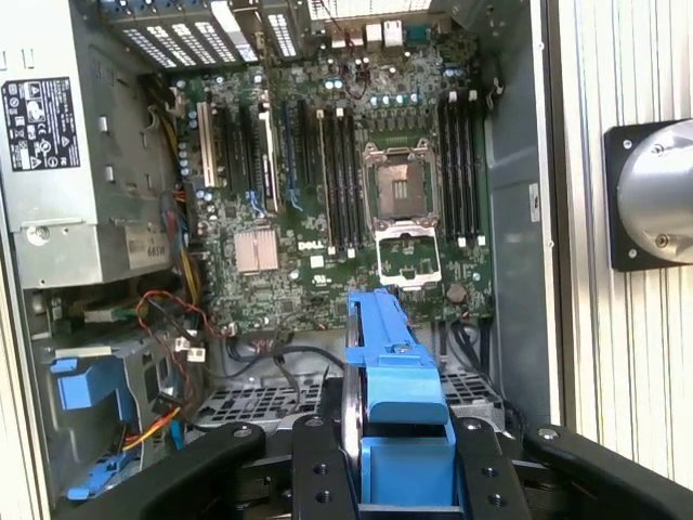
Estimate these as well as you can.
Quick one: depth of point [368, 438]? Use a full sentence.
=> As far as I can tell, point [368, 438] is 4.1 in from the camera.
Which of the blue rail at pixel [395, 379] and point [353, 186] is the camera farther from? Use a full sentence.
=> Comparing the blue rail at pixel [395, 379] with point [353, 186], the object at greater depth is point [353, 186].
Find the distance between point [330, 289] and the camera. Tell me briefly.
=> The distance between the lens and point [330, 289] is 18.5 in.
depth from camera for point [655, 168]
Tell me briefly.
=> In camera coordinates, point [655, 168] has a depth of 17.2 in.
